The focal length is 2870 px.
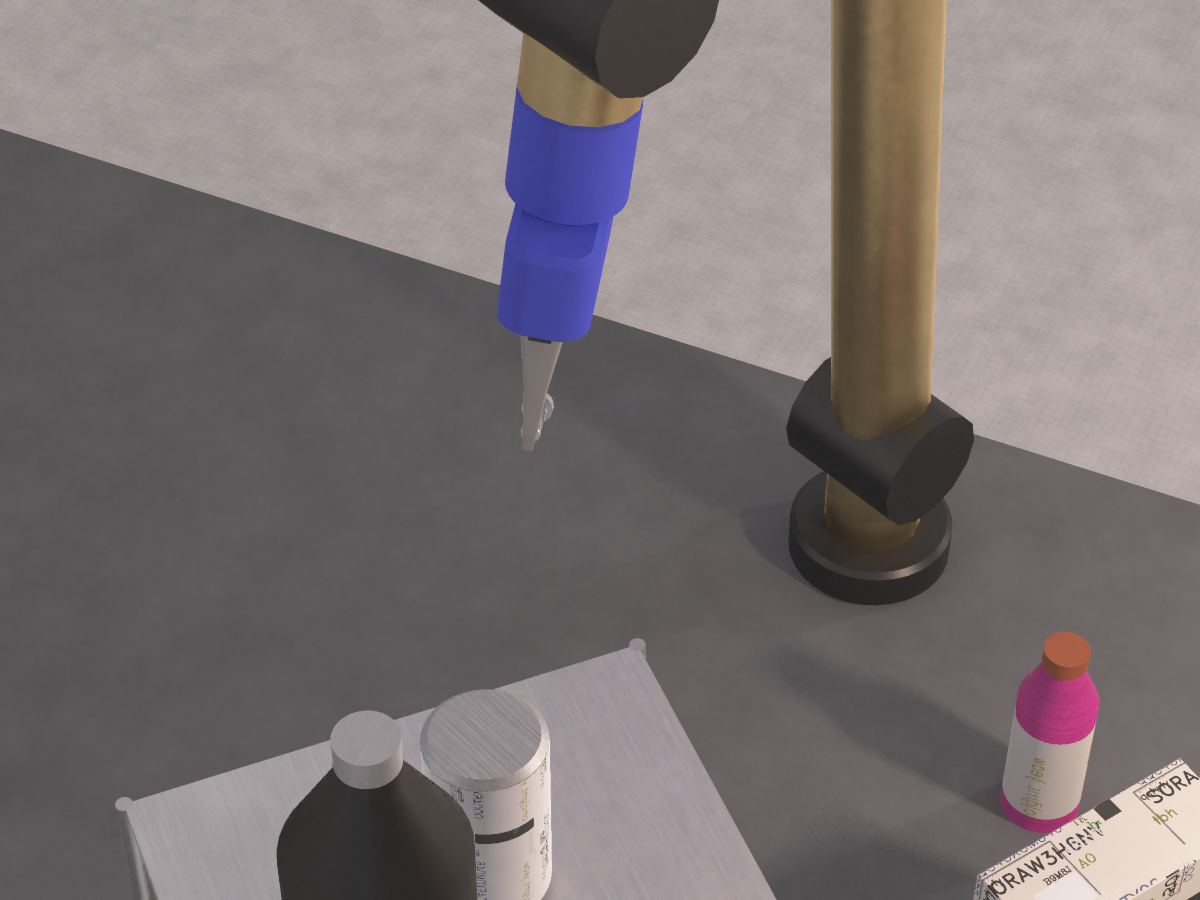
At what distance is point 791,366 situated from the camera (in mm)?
3442

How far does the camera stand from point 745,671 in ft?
6.673

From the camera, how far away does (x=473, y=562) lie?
2.106 metres

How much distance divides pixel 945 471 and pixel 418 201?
1729 mm

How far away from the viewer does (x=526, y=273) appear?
5.120ft

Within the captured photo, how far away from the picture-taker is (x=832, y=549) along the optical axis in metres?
2.069

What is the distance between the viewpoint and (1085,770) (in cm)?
191.0

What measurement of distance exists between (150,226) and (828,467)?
2.179ft

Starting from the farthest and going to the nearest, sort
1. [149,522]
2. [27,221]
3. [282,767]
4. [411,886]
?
[27,221] → [149,522] → [282,767] → [411,886]

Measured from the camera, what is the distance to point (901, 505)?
200.4 cm

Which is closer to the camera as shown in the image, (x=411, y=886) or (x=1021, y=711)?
(x=411, y=886)

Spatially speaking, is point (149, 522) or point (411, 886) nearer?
point (411, 886)

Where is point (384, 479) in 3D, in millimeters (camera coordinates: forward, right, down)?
(2165, -163, 22)

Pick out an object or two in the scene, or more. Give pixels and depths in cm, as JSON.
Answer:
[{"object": "can", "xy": [496, 786], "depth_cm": 143.8}]

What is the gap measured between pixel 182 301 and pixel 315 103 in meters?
1.526

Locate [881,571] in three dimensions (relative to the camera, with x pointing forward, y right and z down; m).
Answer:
(2.054, 0.202, 0.087)

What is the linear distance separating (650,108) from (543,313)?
7.354 ft

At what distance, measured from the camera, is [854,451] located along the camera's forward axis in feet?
6.532
